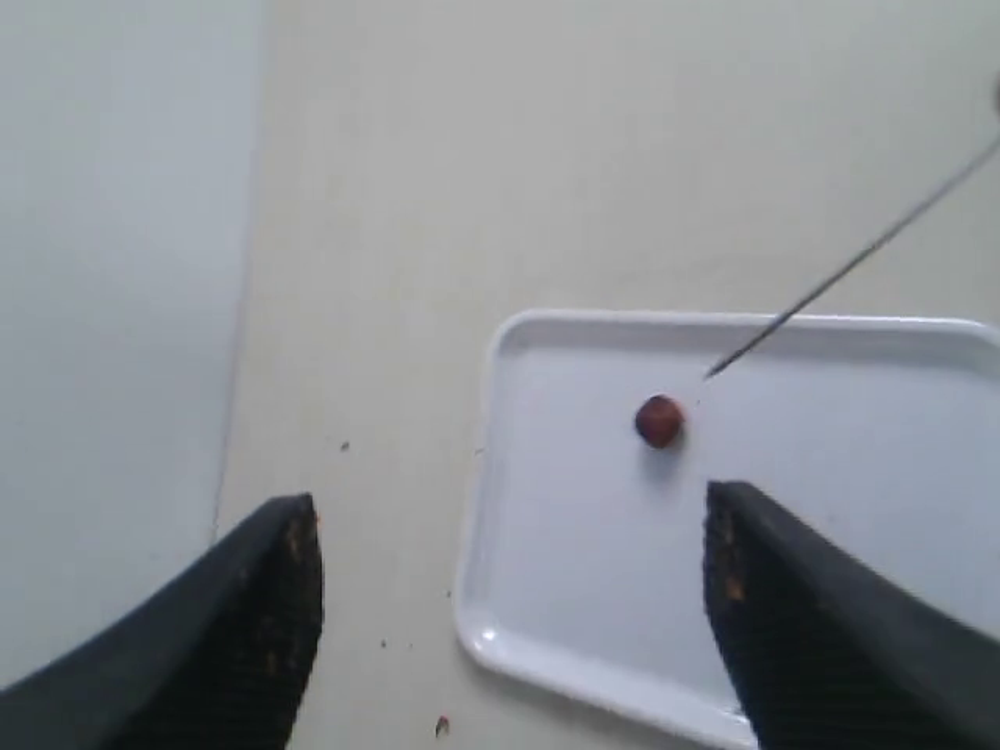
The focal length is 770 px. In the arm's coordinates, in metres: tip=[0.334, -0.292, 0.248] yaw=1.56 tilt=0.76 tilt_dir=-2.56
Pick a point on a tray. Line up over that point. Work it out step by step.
Tray: pixel (863, 421)
Where the gripper would land: (780, 543)
Error right in the image ≈ 0.040 m
Error up in the image ≈ 0.052 m
Image right, in the arm's axes = (cos(yaw), sin(yaw)) = (cos(1.56), sin(1.56)) = (0.011, 1.000)
Image up, in the arm's axes = (-sin(yaw), cos(yaw)) = (-1.000, 0.011)
Move = error right · image right + error up · image up = 0.040 · (0.011, 1.000) + 0.052 · (-1.000, 0.011) = (-0.052, 0.041) m
Goal = tip + move = (0.334, -0.292) + (-0.052, 0.041) = (0.282, -0.251) m
Length of the move = √((-0.052)² + 0.041²) = 0.066 m
Lined up to begin with (within 0.02 m)? 0.066 ≥ 0.02, so no
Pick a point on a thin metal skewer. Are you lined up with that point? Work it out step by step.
Thin metal skewer: pixel (991, 149)
Where the gripper would land: (780, 543)
Error right in the image ≈ 0.104 m
Error up in the image ≈ 0.169 m
Image right, in the arm's axes = (cos(yaw), sin(yaw)) = (cos(1.56), sin(1.56)) = (0.011, 1.000)
Image up, in the arm's axes = (-sin(yaw), cos(yaw)) = (-1.000, 0.011)
Move = error right · image right + error up · image up = 0.104 · (0.011, 1.000) + 0.169 · (-1.000, 0.011) = (-0.168, 0.106) m
Goal = tip + move = (0.334, -0.292) + (-0.168, 0.106) = (0.166, -0.186) m
Length of the move = √((-0.168)² + 0.106²) = 0.199 m
Lined up (within 0.02 m)? 0.199 ≥ 0.02, so no
